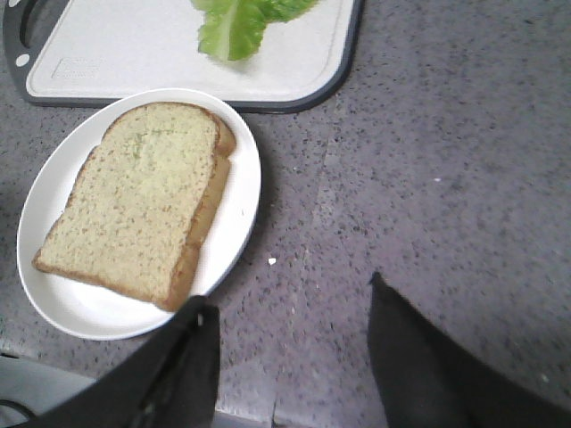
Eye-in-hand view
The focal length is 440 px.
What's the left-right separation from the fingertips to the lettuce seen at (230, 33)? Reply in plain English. 44 mm left, more or less.
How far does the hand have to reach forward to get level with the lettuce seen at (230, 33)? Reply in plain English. Looks like 260 mm.
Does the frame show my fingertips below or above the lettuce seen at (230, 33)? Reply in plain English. The fingertips appear below the lettuce seen at (230, 33) in the frame.
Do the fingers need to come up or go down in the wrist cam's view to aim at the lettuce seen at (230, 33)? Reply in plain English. Up, in its own frame.
